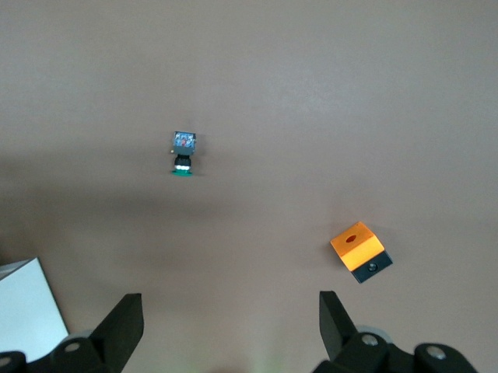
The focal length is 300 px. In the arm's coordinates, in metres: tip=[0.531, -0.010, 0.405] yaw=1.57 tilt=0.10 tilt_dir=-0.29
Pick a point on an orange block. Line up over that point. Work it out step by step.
Orange block: at (356, 245)
Going straight down, the gripper lands at: (248, 174)
Gap right in the picture ≈ 0.188 m
Gap up in the picture ≈ -0.118 m
Picture right, in the arm's axes = (cos(yaw), sin(yaw)) = (cos(1.57), sin(1.57)) = (0.001, 1.000)
Picture up, in the arm's axes = (-sin(yaw), cos(yaw)) = (-1.000, 0.001)
Move = gap right × picture right + gap up × picture up = 0.188 × (0.001, 1.000) + (-0.118) × (-1.000, 0.001) = (0.118, 0.188) m
New position = tip + move = (0.531, -0.010) + (0.118, 0.188) = (0.649, 0.178) m
Distance to move = √(0.118² + 0.188²) = 0.222 m
Lined up before moving (within 0.02 m)? 0.222 ≥ 0.02, so no
